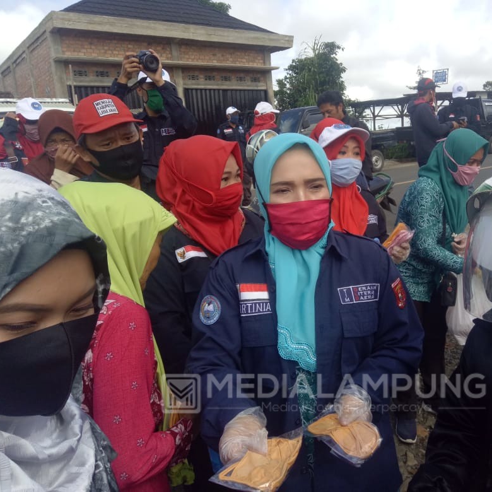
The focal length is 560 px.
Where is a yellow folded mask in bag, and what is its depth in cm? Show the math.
Position in the image: (349, 436)
Endpoints: (311, 423), (378, 445)
Apparent size = √((378 - 311)² + (445 - 423)²) = 71 px
Real size ≈ 12.8 cm
Distance from the camera = focal length × real size / apparent size = 560 × 12.8 / 71 = 101.0 cm
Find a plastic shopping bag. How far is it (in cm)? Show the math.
Position in the image: (461, 315)
Endpoints: (455, 339), (479, 276)
Apparent size = √((479 - 455)² + (339 - 276)²) = 67 px
Real size ≈ 22.8 cm
Distance from the camera = focal length × real size / apparent size = 560 × 22.8 / 67 = 190.6 cm
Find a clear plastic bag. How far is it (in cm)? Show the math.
Position in the image: (352, 428)
Endpoints: (343, 390), (354, 465)
Apparent size = √((354 - 343)² + (465 - 390)²) = 76 px
Real size ≈ 14.4 cm
Distance from the camera = focal length × real size / apparent size = 560 × 14.4 / 76 = 106.1 cm
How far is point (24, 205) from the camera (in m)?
0.78
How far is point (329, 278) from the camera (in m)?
1.20
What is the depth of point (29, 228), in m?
0.77
